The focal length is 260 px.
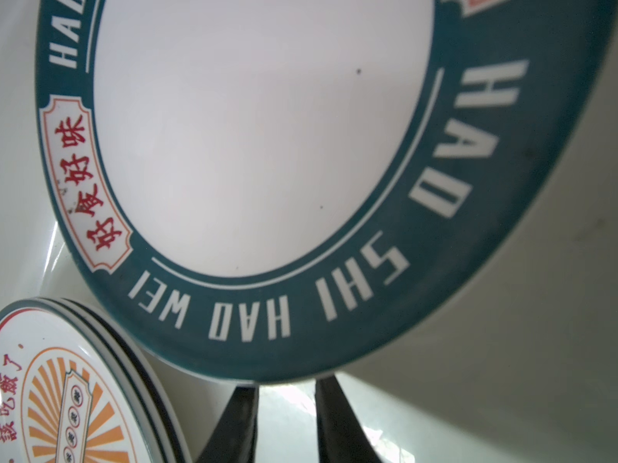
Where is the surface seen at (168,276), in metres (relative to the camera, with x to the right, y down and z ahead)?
(-0.055, 0.016, 0.098)

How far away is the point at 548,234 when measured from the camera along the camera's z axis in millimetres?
77

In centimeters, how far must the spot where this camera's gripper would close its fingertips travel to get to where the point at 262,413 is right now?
3.7

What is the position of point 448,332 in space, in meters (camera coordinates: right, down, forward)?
(0.044, 0.030, 0.087)

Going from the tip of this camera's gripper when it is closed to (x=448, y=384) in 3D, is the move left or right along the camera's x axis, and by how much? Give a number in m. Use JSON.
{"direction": "right", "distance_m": 0.054}

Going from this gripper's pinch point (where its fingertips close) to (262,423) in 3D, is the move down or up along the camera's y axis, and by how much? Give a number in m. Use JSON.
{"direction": "down", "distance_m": 0.032}

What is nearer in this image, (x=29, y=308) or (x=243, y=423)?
(x=243, y=423)

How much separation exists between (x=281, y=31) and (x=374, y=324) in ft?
0.270

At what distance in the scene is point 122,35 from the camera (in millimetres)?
100

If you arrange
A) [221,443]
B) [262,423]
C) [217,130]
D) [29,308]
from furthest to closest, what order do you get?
[29,308]
[262,423]
[217,130]
[221,443]

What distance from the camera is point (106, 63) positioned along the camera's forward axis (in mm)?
104

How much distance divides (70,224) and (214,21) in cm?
10.0

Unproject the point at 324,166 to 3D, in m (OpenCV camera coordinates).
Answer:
(0.004, -0.018, 0.075)

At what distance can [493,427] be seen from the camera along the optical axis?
86 mm

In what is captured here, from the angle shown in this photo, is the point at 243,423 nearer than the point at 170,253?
Yes

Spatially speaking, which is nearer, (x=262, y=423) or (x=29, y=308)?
(x=262, y=423)

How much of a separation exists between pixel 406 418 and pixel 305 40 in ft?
0.389

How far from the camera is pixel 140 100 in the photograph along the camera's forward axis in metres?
0.102

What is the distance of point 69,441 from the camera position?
14.8 centimetres

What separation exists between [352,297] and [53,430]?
0.218 meters

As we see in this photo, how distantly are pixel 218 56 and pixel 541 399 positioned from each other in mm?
140

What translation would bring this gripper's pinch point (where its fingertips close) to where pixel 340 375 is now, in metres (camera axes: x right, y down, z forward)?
(0.021, 0.002, 0.006)

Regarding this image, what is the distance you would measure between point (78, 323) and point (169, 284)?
65mm

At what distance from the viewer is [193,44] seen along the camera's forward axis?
90 mm

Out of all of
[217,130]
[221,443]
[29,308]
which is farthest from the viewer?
[29,308]

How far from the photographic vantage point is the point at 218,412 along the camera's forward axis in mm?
128

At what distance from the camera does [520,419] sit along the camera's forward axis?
0.083m
